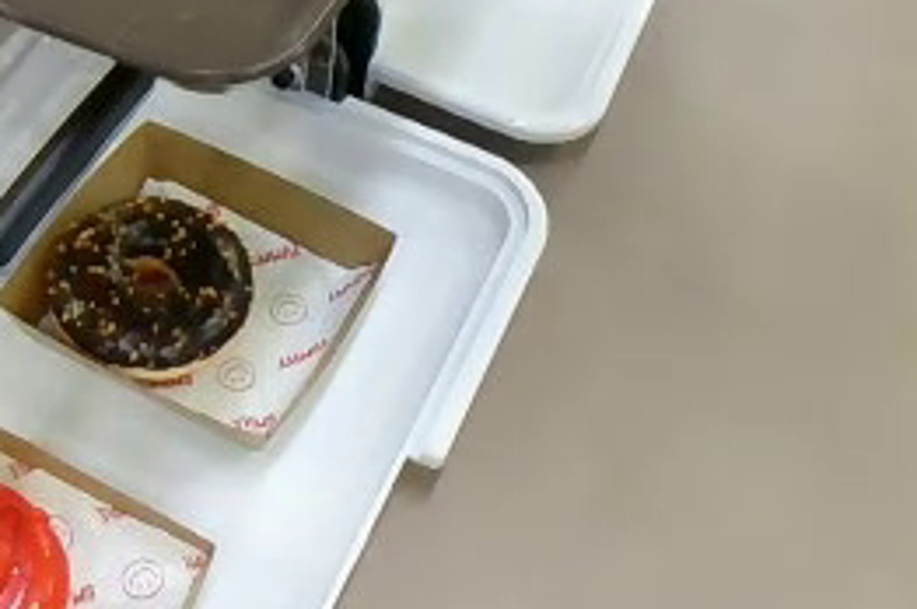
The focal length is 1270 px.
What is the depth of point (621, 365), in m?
0.626
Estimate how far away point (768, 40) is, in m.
0.797
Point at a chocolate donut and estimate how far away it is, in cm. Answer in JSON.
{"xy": [148, 285], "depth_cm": 55.8}
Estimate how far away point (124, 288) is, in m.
0.553
